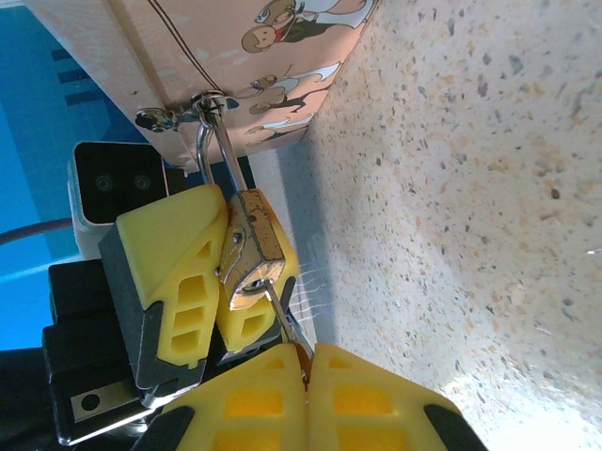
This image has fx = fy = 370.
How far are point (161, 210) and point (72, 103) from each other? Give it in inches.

Close to 29.2 inches.

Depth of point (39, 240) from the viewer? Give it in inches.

Roughly 27.1 inches from the viewpoint.

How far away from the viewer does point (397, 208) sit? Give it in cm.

The camera is 13.5 centimetres from point (397, 208).

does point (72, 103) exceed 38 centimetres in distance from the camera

yes

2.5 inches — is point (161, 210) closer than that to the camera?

no

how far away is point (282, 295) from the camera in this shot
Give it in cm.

Close to 14.3 centimetres.

